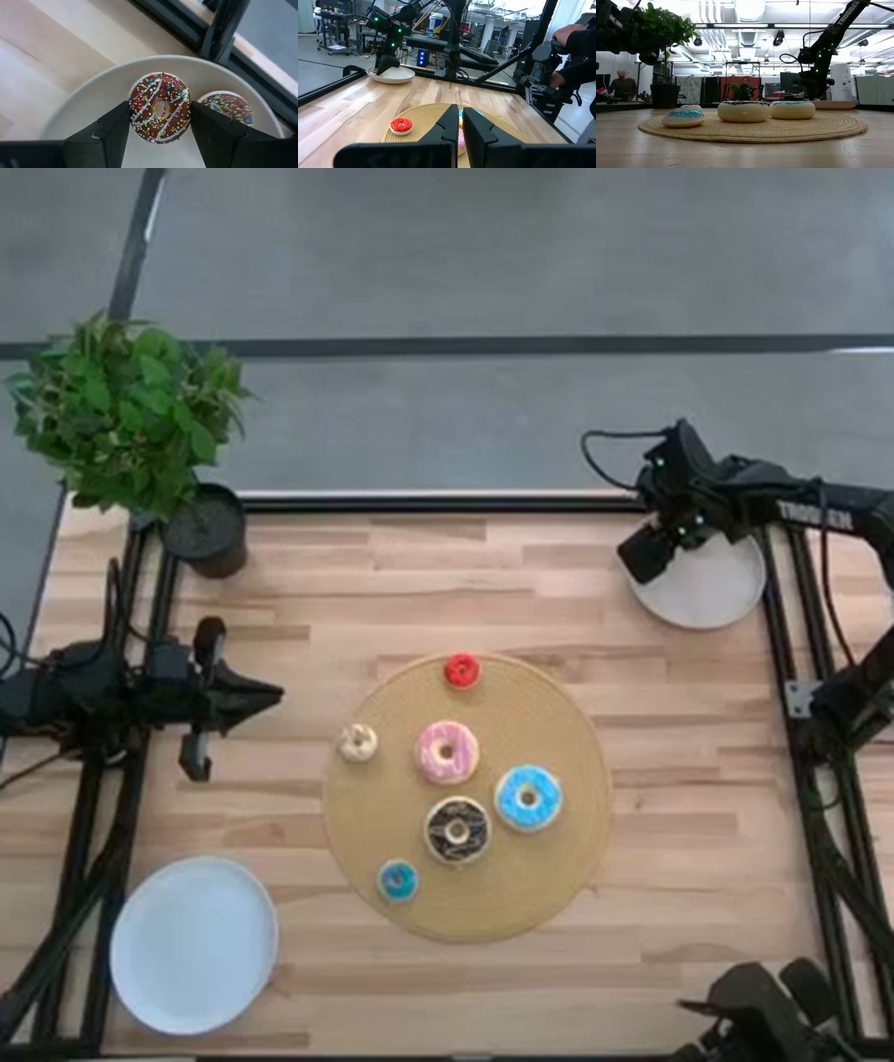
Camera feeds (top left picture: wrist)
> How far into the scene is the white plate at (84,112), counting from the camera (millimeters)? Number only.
115
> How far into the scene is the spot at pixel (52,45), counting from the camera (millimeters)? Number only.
127
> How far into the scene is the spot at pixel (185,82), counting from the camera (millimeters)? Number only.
122
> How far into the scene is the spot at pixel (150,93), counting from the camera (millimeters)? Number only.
95
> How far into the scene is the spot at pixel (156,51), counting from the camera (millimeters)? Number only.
139
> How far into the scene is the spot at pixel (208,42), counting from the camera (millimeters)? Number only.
120
